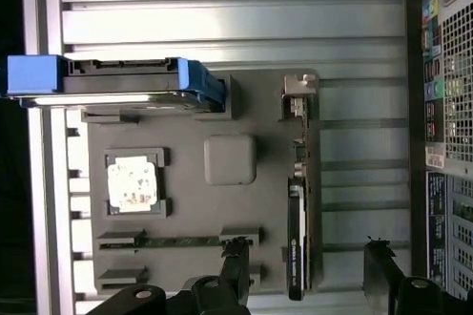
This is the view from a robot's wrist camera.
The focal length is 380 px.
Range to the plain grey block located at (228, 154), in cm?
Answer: approx. 21.5 cm
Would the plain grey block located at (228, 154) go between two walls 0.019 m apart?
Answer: no
